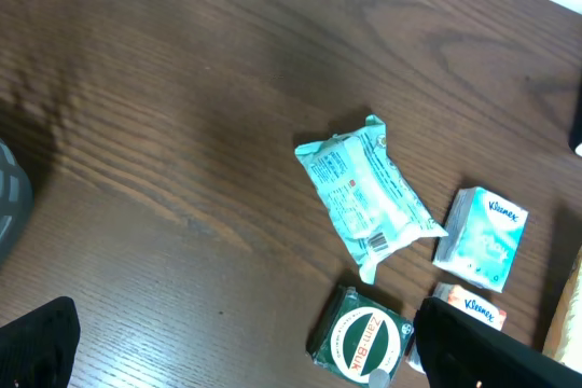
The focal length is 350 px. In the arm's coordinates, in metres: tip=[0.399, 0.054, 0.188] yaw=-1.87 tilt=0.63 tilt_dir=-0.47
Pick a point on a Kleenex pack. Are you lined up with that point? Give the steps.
Kleenex pack: pixel (486, 220)
Going straight down, the gripper lands at: (213, 274)
Gap right in the image: about 0.221 m
Gap up in the image: about 0.045 m
Image right, in the arm's axes = (cos(yaw), sin(yaw)) = (cos(-1.87), sin(-1.87)) = (-0.295, -0.956)
Image up, in the arm's axes = (-sin(yaw), cos(yaw)) = (0.956, -0.295)
Move = gap right * image right + gap up * image up = 0.221 * (-0.295, -0.956) + 0.045 * (0.956, -0.295) = (-0.022, -0.225) m
New position = tip + move = (0.399, 0.054) + (-0.022, -0.225) = (0.377, -0.171) m
Length of the move = sqrt((-0.022)^2 + (-0.225)^2) = 0.226 m
Lined up (within 0.02 m)? 0.226 >= 0.02, so no
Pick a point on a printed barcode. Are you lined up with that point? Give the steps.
Printed barcode: pixel (376, 241)
Going straight down, the gripper lands at: (213, 274)
Gap right in the image: about 0.125 m
Gap up in the image: about 0.027 m
Image right, in the arm's axes = (cos(yaw), sin(yaw)) = (cos(-1.87), sin(-1.87)) = (-0.295, -0.956)
Image up, in the arm's axes = (-sin(yaw), cos(yaw)) = (0.956, -0.295)
Move = gap right * image right + gap up * image up = 0.125 * (-0.295, -0.956) + 0.027 * (0.956, -0.295) = (-0.011, -0.127) m
New position = tip + move = (0.399, 0.054) + (-0.011, -0.127) = (0.388, -0.073) m
Length of the move = sqrt((-0.011)^2 + (-0.127)^2) = 0.127 m
Lined up (within 0.02 m)? 0.127 >= 0.02, so no
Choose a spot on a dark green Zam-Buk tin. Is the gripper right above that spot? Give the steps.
Dark green Zam-Buk tin: pixel (362, 334)
Going straight down, the gripper lands at: (213, 274)
Gap right in the image: about 0.114 m
Gap up in the image: about -0.044 m
Image right, in the arm's axes = (cos(yaw), sin(yaw)) = (cos(-1.87), sin(-1.87)) = (-0.295, -0.956)
Image up, in the arm's axes = (-sin(yaw), cos(yaw)) = (0.956, -0.295)
Move = gap right * image right + gap up * image up = 0.114 * (-0.295, -0.956) + (-0.044) * (0.956, -0.295) = (-0.076, -0.096) m
New position = tip + move = (0.399, 0.054) + (-0.076, -0.096) = (0.323, -0.042) m
Length of the move = sqrt((-0.076)^2 + (-0.096)^2) = 0.122 m
Lined up (within 0.02 m)? 0.122 >= 0.02, so no
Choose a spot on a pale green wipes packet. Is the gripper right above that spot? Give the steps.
Pale green wipes packet: pixel (382, 219)
Going straight down, the gripper lands at: (213, 274)
Gap right in the image: about 0.128 m
Gap up in the image: about 0.045 m
Image right, in the arm's axes = (cos(yaw), sin(yaw)) = (cos(-1.87), sin(-1.87)) = (-0.295, -0.956)
Image up, in the arm's axes = (-sin(yaw), cos(yaw)) = (0.956, -0.295)
Move = gap right * image right + gap up * image up = 0.128 * (-0.295, -0.956) + 0.045 * (0.956, -0.295) = (0.005, -0.136) m
New position = tip + move = (0.399, 0.054) + (0.005, -0.136) = (0.404, -0.082) m
Length of the move = sqrt(0.005^2 + (-0.136)^2) = 0.136 m
Lined up (within 0.02 m)? 0.136 >= 0.02, so no
